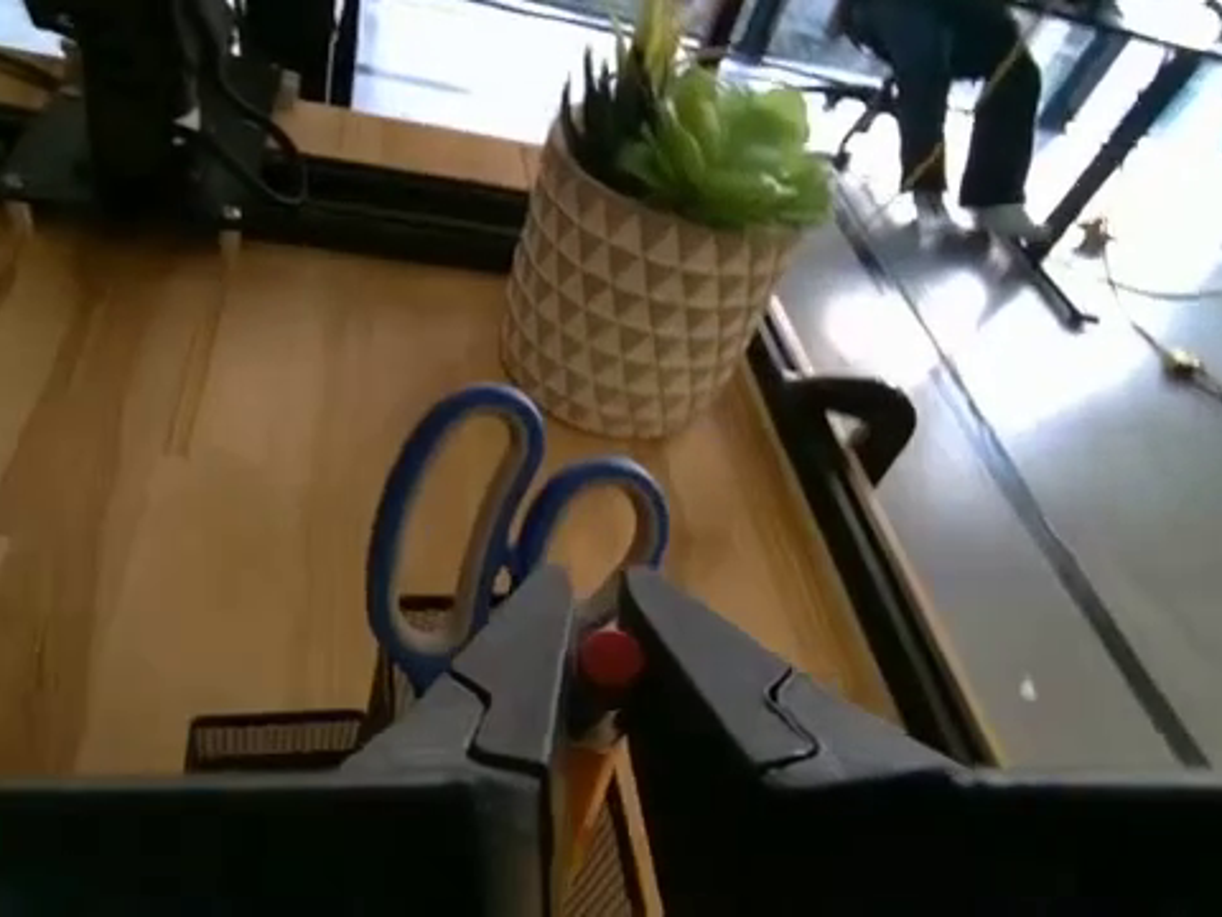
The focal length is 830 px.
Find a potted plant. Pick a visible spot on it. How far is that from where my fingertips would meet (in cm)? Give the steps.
Where the fingertips would meet: at (602, 601), depth ≈ 10.9 cm
Potted plant: at (678, 194), depth ≈ 33.9 cm
Forward = object depth − fingertip depth = 33.9 − 10.9 = 23.0 cm
Right of the fingertips ≈ 5.3 cm
Down from the fingertips ≈ -12.7 cm
Distance = √(forward² + right² + down²) = √(23.0² + 5.3² + (-12.7)²) = 26.8 cm
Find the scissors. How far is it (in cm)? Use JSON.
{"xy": [418, 648], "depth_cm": 19.4}
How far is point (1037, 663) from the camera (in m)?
1.538
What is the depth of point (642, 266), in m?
0.353
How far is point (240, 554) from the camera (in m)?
0.327
